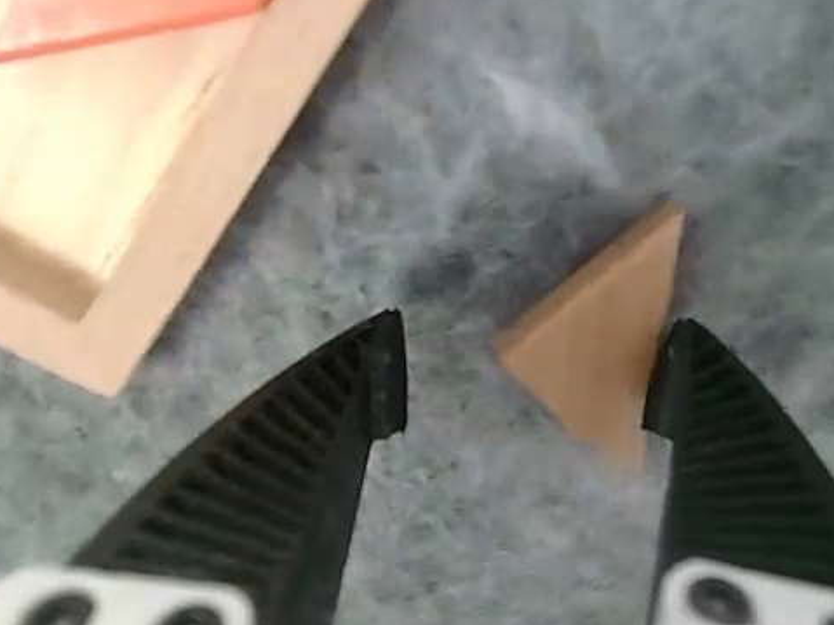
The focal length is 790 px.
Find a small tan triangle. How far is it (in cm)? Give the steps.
Location: (599, 328)
Endpoints: (525, 313), (660, 338)
Size in pixels = sqrt((660 - 525)**2 + (338 - 313)**2) = 137 px
Real size ~ 2.1 cm
Depth = focal length * real size / size in pixels = 790 * 2.1 / 137 = 12.1 cm
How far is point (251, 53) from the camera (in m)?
0.103
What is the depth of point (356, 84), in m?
0.113
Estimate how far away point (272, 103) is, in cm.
10.5
